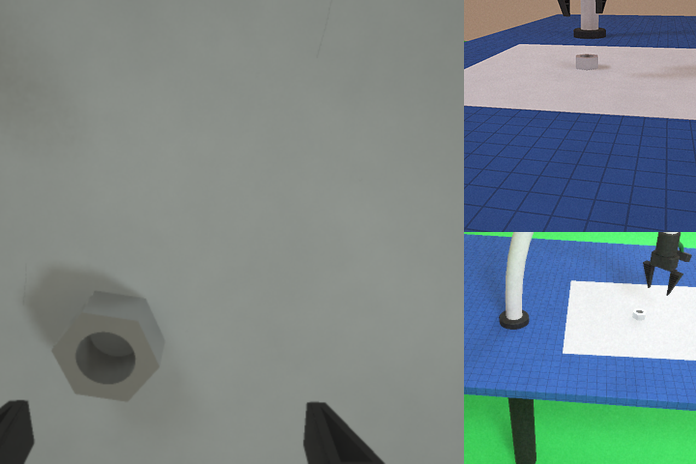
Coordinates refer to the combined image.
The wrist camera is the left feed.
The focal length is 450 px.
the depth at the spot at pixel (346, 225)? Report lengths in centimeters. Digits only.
18.7
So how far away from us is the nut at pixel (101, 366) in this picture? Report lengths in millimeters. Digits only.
193
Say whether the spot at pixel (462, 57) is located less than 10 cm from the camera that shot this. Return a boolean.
false
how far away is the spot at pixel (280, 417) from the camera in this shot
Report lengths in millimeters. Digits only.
215
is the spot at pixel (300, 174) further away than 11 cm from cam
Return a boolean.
true
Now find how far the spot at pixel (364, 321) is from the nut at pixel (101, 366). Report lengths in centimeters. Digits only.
11.6
